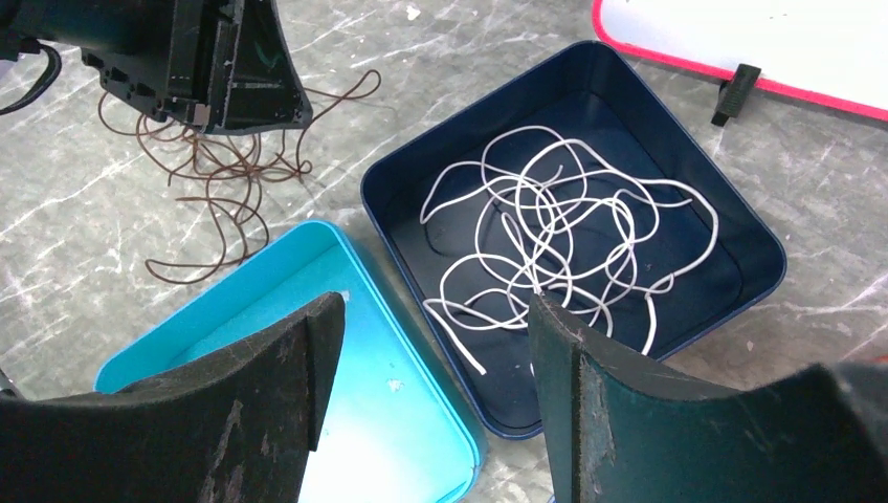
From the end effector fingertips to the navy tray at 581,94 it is 24.6 cm.
